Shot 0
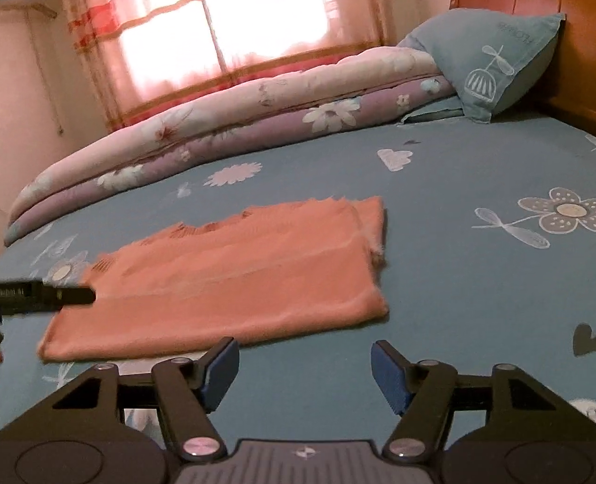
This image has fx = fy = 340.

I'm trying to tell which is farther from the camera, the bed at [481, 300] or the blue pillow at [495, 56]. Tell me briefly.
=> Probably the blue pillow.
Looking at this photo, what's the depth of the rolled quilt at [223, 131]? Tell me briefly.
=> About 100.6 cm from the camera.
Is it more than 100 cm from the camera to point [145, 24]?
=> Yes.
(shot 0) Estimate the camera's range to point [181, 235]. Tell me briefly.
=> 58.5 cm from the camera.
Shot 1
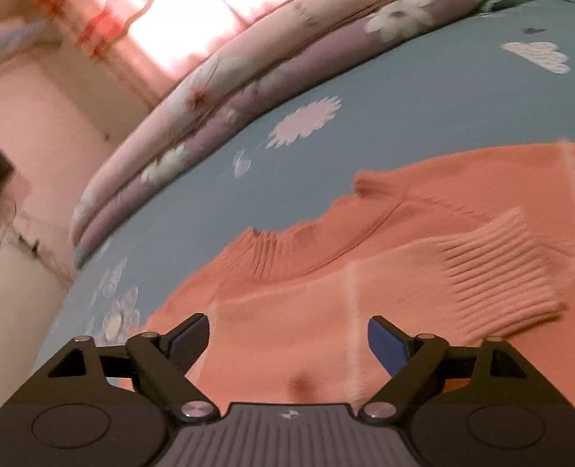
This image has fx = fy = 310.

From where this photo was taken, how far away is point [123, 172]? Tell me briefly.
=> Estimated at 85.6 cm.
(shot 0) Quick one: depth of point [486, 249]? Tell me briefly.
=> Point [486, 249] sits about 37.0 cm away.
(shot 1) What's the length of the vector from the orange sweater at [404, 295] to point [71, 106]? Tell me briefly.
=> I'd say 260.5 cm.
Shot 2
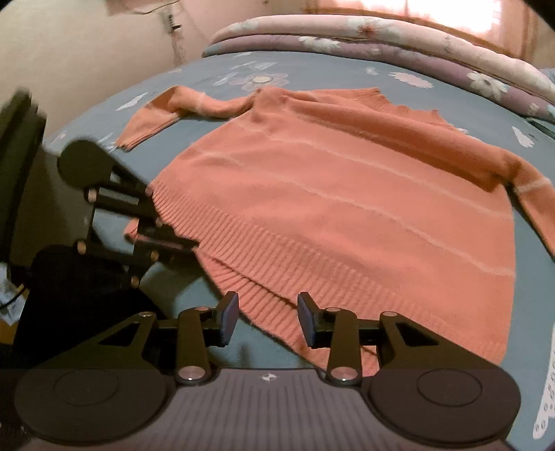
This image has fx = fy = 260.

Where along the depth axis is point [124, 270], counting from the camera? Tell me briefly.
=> It's about 17.5 cm away.
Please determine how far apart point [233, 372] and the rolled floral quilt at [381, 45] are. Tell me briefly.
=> 113.2 cm or so.
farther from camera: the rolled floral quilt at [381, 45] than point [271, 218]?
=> Yes.
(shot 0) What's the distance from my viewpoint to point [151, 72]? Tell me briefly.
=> It's about 220.0 cm away.
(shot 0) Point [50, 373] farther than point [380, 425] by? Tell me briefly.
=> It's 13.4 cm farther away.
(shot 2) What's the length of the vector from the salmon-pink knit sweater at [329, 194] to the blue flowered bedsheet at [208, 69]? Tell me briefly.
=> It comes to 89.7 cm.
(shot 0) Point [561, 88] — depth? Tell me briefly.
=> Somewhere near 65.9 cm.
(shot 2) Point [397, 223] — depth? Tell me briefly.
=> Looks like 23.5 cm.
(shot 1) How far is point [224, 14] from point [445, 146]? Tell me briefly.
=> Around 205.5 cm.
